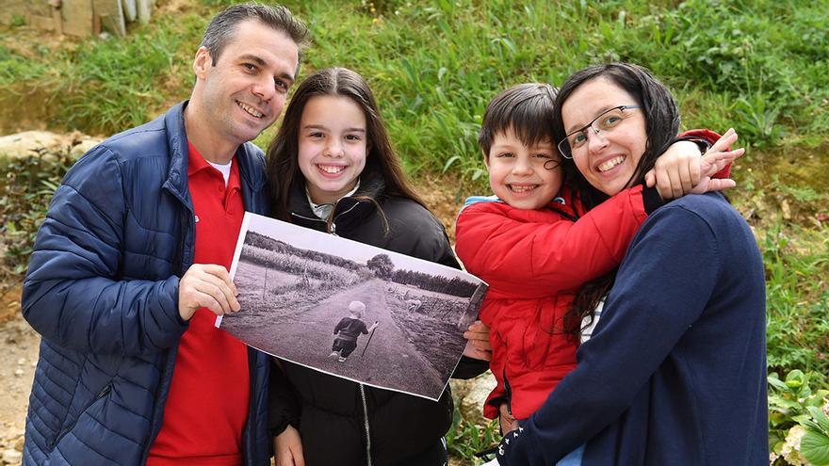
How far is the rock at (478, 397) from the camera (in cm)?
382.0
